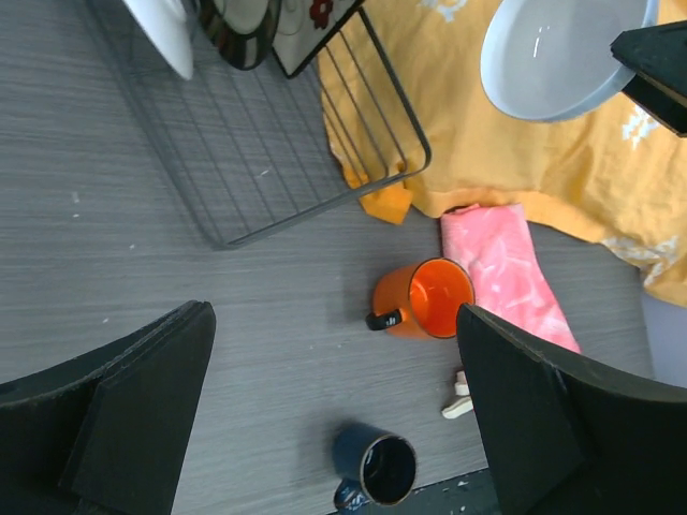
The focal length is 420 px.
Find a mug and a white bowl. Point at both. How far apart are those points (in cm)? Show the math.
Mug: pixel (423, 292), depth ~ 52.2 cm
White bowl: pixel (550, 67), depth ~ 30.6 cm
Gap across the image ~ 19.0 cm
Depth gap = 52.2 - 30.6 = 21.6 cm
Straight-line distance = sqrt(gap across the image**2 + depth gap**2) = sqrt(19.0**2 + 21.6**2) = 28.8 cm
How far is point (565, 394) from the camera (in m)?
0.080
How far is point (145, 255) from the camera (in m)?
0.409
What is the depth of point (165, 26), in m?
0.329
